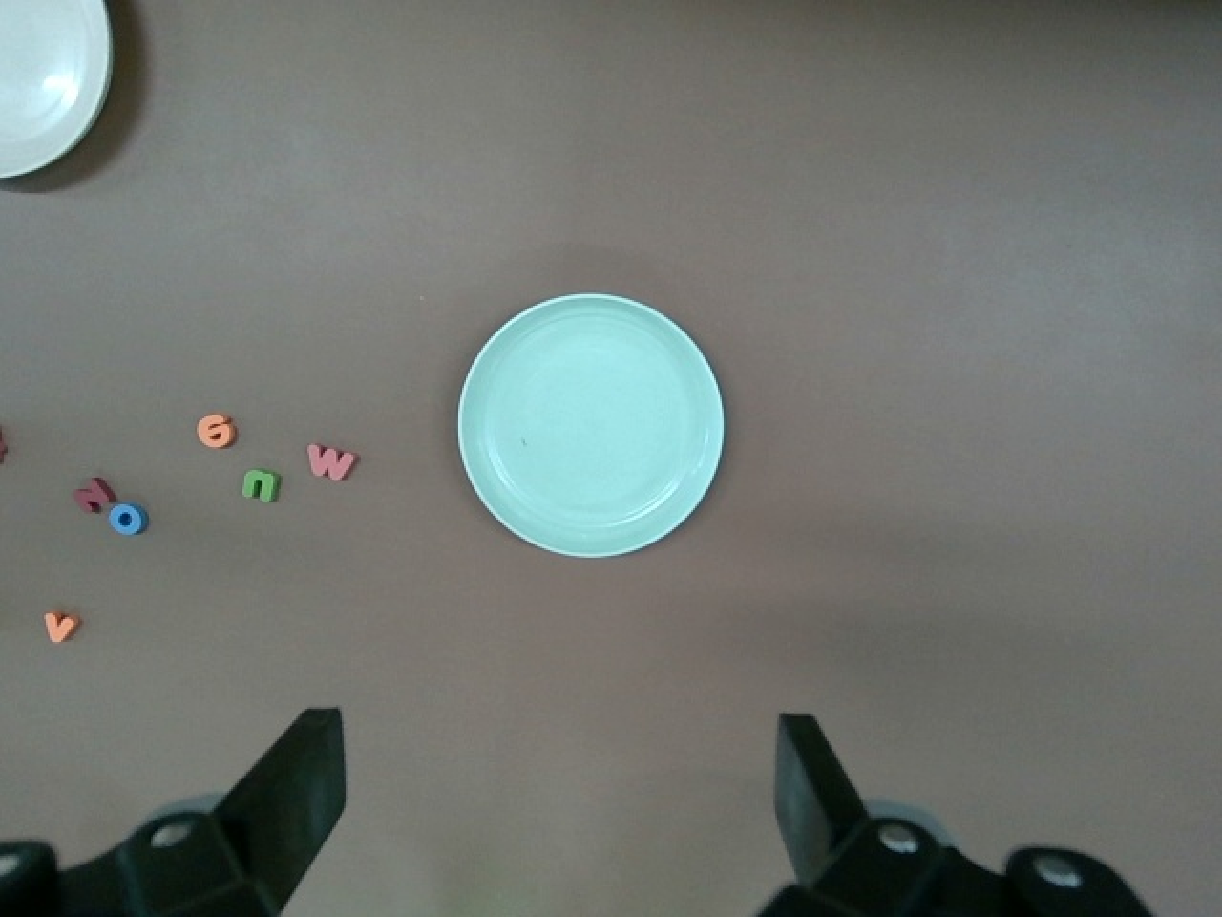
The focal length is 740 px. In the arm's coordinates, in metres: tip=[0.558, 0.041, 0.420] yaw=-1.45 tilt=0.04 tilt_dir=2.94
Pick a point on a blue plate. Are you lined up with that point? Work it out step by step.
Blue plate: at (592, 421)
Going straight down, the gripper lands at: (603, 453)
Error right in the image ≈ -0.008 m
Error up in the image ≈ 0.025 m
Image right, in the arm's axes = (cos(yaw), sin(yaw)) = (cos(-1.45), sin(-1.45)) = (0.121, -0.993)
Image up, in the arm's axes = (-sin(yaw), cos(yaw)) = (0.993, 0.121)
Move = error right × image right + error up × image up = -0.008 × (0.121, -0.993) + 0.025 × (0.993, 0.121) = (0.024, 0.011) m
Goal = tip + move = (0.558, 0.041) + (0.024, 0.011) = (0.582, 0.052) m
Distance to move = √(0.024² + 0.011²) = 0.026 m
Lined up (within 0.02 m)? 0.026 ≥ 0.02, so no
